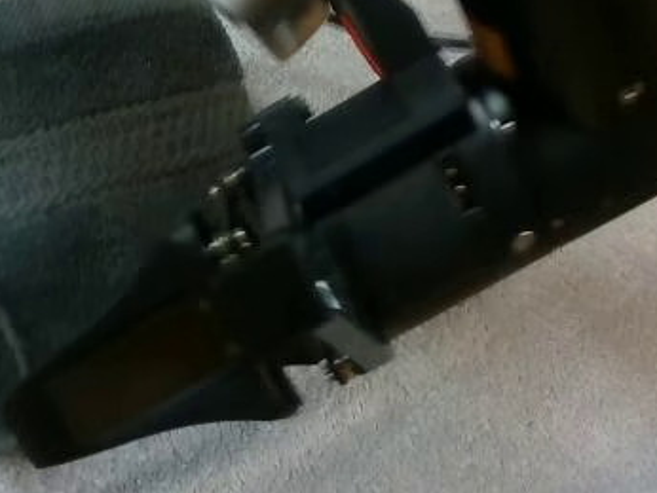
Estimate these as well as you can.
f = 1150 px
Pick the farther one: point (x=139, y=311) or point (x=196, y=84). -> point (x=196, y=84)
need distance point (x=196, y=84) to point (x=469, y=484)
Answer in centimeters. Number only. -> 18.3
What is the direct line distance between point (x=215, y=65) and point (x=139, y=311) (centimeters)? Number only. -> 17.2
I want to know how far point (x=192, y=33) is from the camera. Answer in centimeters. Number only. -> 41.2
